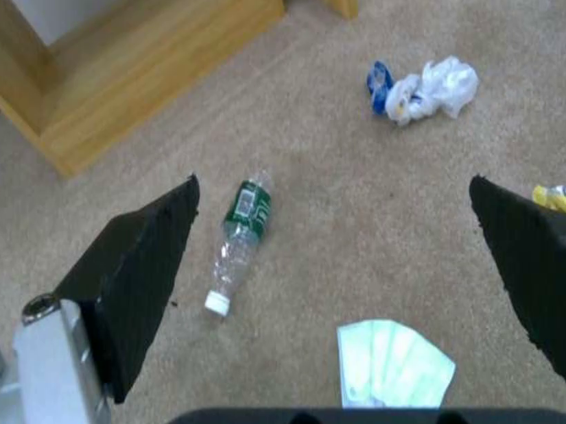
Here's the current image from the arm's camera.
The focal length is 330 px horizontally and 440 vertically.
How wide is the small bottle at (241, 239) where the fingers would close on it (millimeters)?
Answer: 44 millimeters
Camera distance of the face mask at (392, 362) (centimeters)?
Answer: 34.4 centimeters
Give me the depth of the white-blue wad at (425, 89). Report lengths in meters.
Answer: 0.489 meters
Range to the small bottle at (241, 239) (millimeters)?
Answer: 446 millimeters
